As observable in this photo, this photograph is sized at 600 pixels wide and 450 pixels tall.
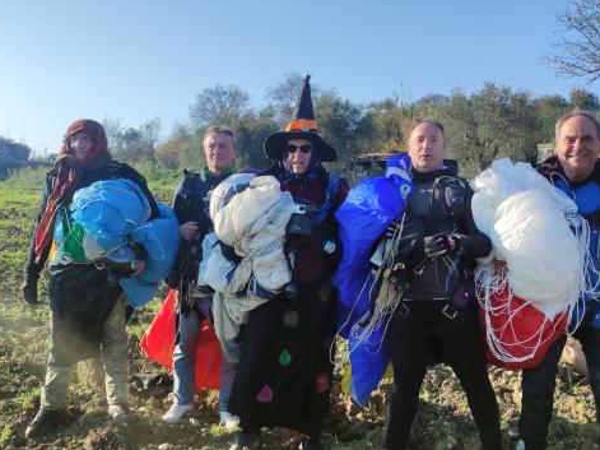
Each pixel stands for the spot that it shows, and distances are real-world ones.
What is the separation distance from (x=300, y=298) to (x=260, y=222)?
448 millimetres

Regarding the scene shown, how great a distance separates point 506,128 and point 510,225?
17.3 metres

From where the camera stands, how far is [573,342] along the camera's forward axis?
409 cm

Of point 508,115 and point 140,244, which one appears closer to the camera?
point 140,244

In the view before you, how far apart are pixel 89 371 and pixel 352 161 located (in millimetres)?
18600

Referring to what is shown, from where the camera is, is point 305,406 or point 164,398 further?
point 164,398

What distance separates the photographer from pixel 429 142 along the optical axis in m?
3.03

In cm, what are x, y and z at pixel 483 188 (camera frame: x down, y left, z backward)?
(-16, -81, -287)

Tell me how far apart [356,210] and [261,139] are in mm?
20877

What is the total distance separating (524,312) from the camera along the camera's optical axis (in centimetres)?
282

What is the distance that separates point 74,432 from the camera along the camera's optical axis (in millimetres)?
3753

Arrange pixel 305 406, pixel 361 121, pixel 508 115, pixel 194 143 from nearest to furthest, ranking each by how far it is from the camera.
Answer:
pixel 305 406, pixel 508 115, pixel 361 121, pixel 194 143

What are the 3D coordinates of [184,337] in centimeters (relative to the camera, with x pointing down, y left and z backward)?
(63, 65, -375)

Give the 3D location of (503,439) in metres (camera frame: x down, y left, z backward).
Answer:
(1.11, -1.05, -3.38)

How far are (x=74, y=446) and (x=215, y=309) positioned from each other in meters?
1.11

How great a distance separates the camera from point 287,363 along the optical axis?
11.0 feet

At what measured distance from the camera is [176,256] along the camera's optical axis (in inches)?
147

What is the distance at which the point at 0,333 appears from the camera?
572 centimetres

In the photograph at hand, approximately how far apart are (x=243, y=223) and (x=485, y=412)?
55.2 inches

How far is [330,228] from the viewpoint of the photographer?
10.7 feet

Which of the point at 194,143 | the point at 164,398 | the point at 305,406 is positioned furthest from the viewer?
the point at 194,143

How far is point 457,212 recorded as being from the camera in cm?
291

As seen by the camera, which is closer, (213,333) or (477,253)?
(477,253)
